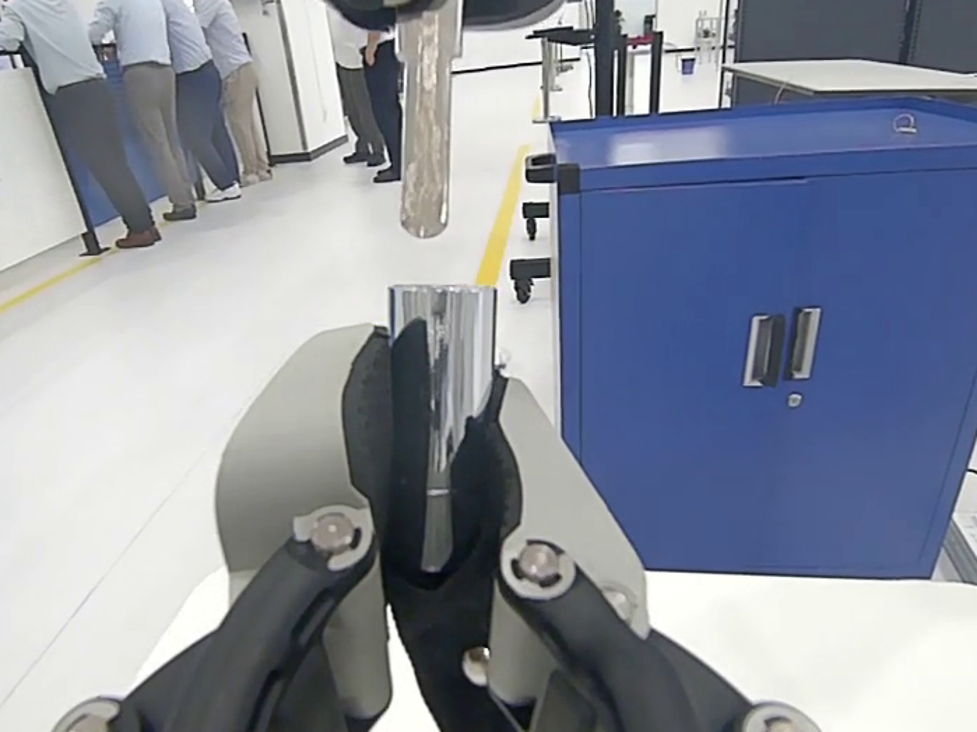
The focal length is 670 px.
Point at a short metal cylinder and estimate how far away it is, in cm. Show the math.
Pixel: (447, 316)
Opposite edges: (443, 285), (443, 567)
Size in pixels = 567 − 285 = 282 px
Real size ≈ 4.7 cm
Distance = focal length × real size ÷ size in pixels = 670 × 4.7 ÷ 282 = 11.2 cm
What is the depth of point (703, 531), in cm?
113.3
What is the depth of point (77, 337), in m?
2.867
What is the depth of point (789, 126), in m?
1.010
